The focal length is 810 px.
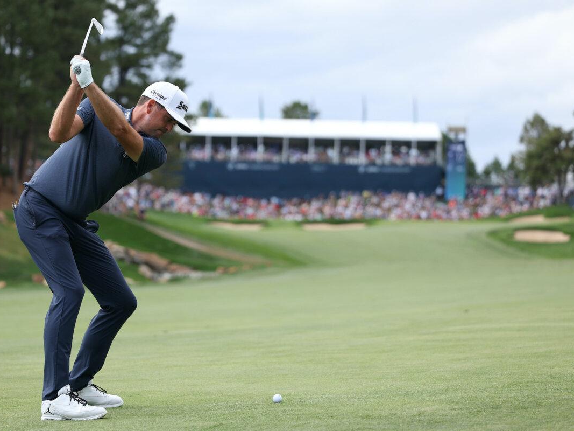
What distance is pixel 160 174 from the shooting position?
194 feet

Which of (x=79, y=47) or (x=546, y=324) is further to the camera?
(x=79, y=47)

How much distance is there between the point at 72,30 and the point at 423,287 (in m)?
25.2

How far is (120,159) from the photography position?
19.9ft

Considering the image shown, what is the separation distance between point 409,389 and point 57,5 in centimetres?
3882

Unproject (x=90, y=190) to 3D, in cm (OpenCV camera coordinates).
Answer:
(-148, -18, 608)

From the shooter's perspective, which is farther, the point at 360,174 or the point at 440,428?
the point at 360,174

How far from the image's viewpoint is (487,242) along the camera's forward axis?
43.8 m

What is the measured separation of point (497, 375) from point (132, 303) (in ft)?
10.0

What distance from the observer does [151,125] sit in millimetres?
6272

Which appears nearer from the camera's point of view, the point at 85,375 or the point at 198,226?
the point at 85,375

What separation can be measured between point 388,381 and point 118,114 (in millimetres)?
3125

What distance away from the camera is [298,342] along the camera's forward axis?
10.4 m

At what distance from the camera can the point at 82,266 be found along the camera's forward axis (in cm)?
648

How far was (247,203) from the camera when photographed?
7523 centimetres

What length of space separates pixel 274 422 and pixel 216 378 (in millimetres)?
2476

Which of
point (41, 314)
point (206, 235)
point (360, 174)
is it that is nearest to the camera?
point (41, 314)

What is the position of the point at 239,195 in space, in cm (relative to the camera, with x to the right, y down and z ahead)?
(-459, -195, 7842)

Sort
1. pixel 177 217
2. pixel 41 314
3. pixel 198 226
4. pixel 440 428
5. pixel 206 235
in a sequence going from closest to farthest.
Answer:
pixel 440 428 → pixel 41 314 → pixel 206 235 → pixel 198 226 → pixel 177 217

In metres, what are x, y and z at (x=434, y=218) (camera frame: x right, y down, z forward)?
(12.51, 0.25, 68.75)

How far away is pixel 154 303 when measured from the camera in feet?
63.7

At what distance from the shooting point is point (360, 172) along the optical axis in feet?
254

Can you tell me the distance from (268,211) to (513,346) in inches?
2542
